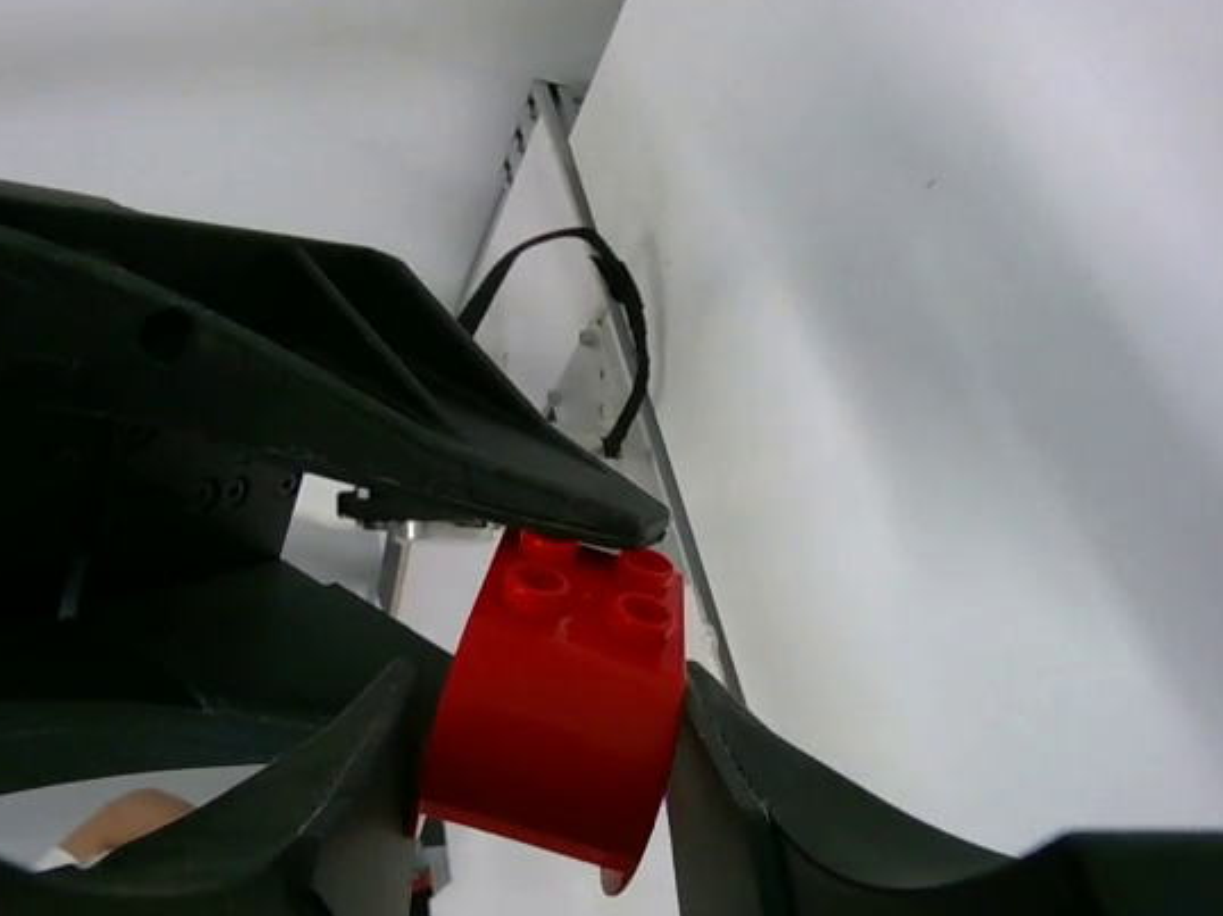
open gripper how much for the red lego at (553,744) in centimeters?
3.2 cm
